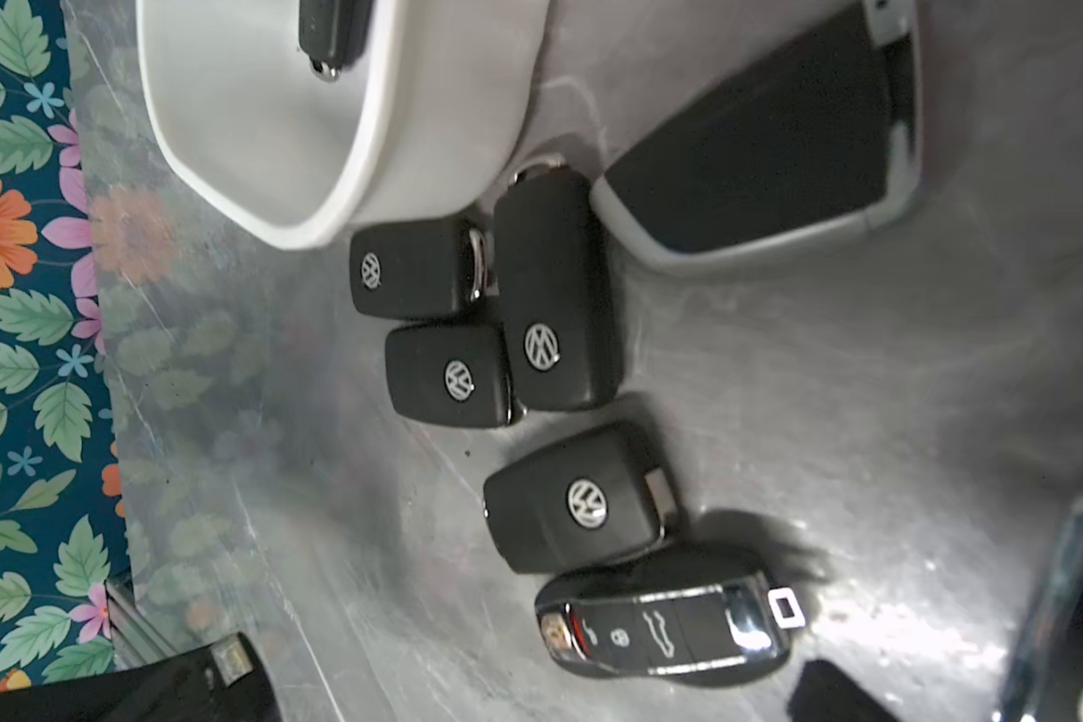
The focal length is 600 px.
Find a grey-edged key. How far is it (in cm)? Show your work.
Position in the image: (777, 136)
Opposite edges: (737, 72), (839, 237)
Size in pixels = √((839 − 737)² + (237 − 72)²) = 194 px
Actual size ≈ 3.9 cm
Distance from the camera = focal length × actual size ÷ size in pixels = 600 × 3.9 ÷ 194 = 12.1 cm
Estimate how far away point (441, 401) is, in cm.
19.8
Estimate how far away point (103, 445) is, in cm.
66.0
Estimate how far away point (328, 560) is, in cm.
29.8
